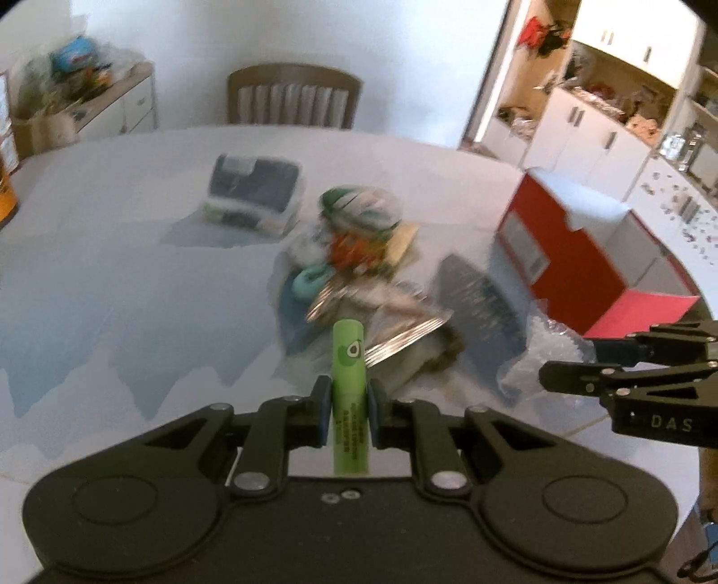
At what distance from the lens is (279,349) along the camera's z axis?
258 millimetres

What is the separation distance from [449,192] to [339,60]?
0.900 m

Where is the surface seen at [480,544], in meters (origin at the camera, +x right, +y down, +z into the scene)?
(0.021, 0.039, 0.042)

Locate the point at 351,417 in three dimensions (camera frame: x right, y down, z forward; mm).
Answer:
(-1, 46, 137)

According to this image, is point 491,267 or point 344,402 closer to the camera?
point 344,402

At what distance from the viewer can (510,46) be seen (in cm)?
203.5

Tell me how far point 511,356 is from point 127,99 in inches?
44.68

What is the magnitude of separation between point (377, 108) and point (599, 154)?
1.608 m

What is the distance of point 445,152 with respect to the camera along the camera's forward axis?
60.6cm

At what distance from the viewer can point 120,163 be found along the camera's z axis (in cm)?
40.1

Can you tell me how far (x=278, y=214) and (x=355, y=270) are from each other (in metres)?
0.108

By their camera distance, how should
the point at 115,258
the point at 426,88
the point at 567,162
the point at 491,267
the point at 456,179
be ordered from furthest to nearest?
the point at 567,162, the point at 426,88, the point at 456,179, the point at 491,267, the point at 115,258

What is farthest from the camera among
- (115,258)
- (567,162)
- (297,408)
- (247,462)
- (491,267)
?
(567,162)

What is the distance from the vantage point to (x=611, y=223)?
45.4 centimetres

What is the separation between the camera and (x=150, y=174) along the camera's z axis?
0.390 metres

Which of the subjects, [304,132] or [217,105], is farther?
[217,105]

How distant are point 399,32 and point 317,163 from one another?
0.949m

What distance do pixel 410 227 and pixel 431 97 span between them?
1.170m

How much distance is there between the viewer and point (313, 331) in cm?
27.4

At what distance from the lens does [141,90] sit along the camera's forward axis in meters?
0.761

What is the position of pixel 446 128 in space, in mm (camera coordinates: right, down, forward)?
(411, -792, 1296)

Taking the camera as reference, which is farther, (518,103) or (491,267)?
(518,103)

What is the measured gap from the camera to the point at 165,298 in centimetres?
26.5
